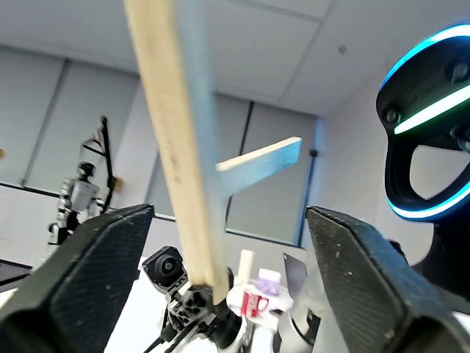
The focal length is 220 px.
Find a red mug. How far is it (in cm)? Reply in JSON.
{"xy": [250, 305], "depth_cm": 82.5}
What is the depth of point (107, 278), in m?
0.065
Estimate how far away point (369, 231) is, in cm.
7.2
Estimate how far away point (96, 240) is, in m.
0.062
